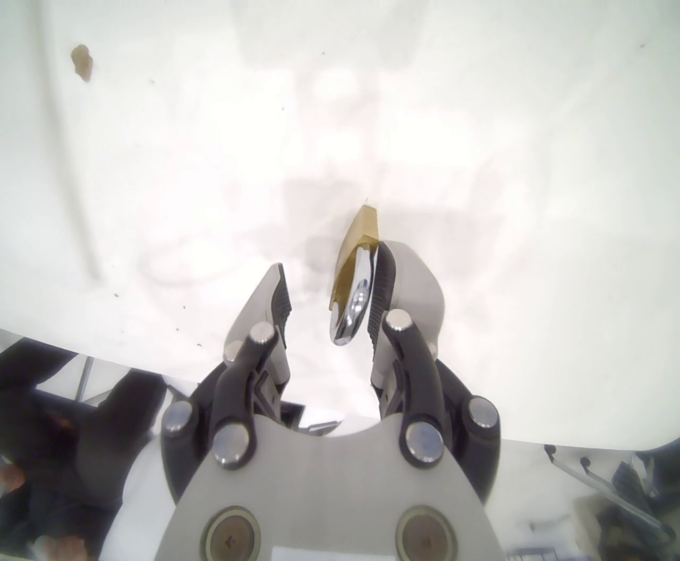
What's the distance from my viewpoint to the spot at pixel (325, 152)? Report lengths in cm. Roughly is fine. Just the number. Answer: 11
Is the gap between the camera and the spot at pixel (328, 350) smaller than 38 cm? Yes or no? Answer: yes
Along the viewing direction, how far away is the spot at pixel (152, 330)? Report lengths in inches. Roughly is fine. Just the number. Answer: 8
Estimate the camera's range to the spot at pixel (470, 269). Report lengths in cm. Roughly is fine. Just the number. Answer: 14
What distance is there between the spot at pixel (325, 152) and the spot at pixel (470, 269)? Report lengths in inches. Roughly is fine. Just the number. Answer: 4
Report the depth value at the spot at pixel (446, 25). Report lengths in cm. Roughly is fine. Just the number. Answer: 8
